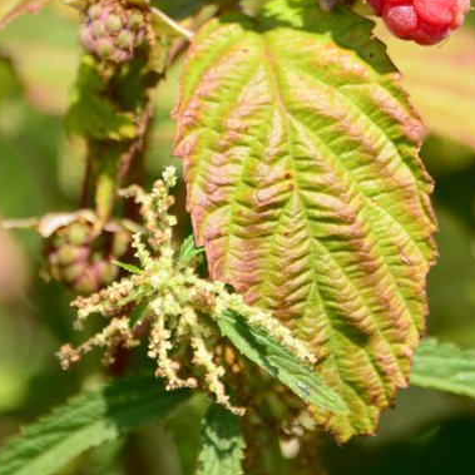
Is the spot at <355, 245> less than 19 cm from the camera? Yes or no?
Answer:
no
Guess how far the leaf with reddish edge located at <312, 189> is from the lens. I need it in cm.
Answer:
29.5 cm
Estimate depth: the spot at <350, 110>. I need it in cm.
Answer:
29.7 cm
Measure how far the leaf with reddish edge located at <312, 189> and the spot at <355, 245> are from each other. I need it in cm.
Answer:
0.9 cm
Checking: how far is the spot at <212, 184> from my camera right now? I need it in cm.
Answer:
29.3 cm
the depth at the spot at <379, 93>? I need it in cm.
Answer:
29.7 cm
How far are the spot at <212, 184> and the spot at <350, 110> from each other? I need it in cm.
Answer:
2.1 cm
